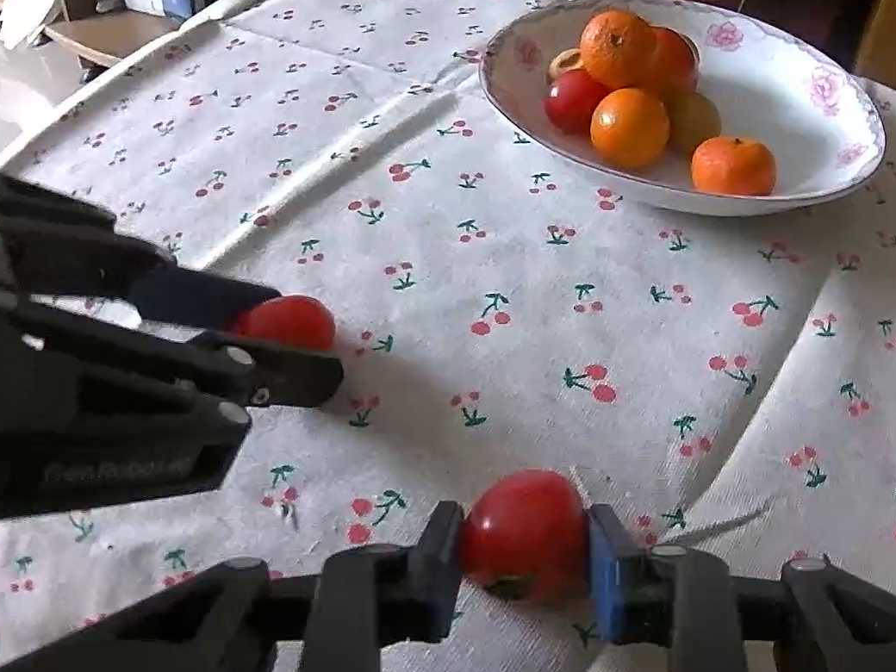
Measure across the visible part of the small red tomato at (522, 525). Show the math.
Actual size ≈ 2.8 cm
Opposite edges: (522, 470), (522, 598)
Size in the image = 598 - 470 = 128 px
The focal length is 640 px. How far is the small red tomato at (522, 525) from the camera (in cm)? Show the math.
Distance = focal length · actual size / size in the image = 640 · 2.8 / 128 = 14.0 cm
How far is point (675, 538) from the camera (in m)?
0.167
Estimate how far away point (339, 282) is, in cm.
22.2
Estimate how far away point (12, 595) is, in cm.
14.5
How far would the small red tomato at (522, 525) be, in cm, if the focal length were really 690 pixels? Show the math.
Distance = focal length · actual size / size in the image = 690 · 2.8 / 128 = 15.1 cm
